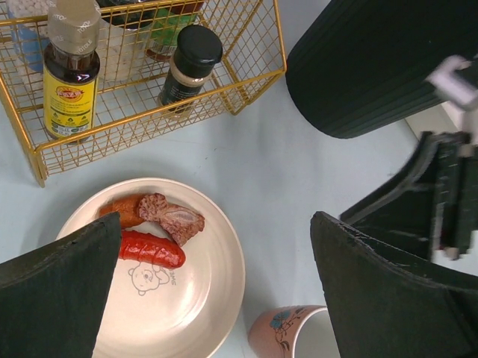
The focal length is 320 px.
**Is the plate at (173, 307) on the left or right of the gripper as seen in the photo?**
Left.

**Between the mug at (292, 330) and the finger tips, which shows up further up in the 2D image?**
The finger tips.

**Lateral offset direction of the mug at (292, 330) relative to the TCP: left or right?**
Right.

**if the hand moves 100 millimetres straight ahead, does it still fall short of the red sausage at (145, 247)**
No.

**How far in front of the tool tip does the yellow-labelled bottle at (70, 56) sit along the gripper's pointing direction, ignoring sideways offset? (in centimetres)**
11.0 centimetres.

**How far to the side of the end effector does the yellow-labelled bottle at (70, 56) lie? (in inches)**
Left 3.6 inches.

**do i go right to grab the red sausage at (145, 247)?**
No.

